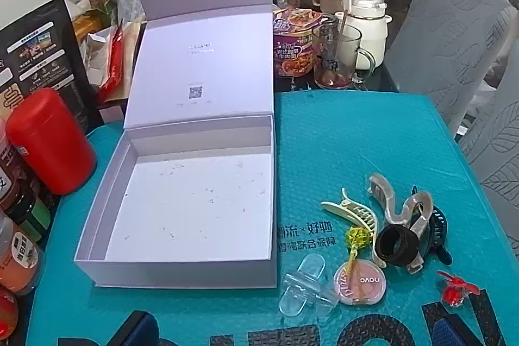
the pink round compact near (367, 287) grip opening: 6 centimeters
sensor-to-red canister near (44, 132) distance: 36 centimeters
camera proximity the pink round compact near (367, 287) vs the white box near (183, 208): the pink round compact
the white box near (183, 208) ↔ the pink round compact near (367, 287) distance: 25 centimeters
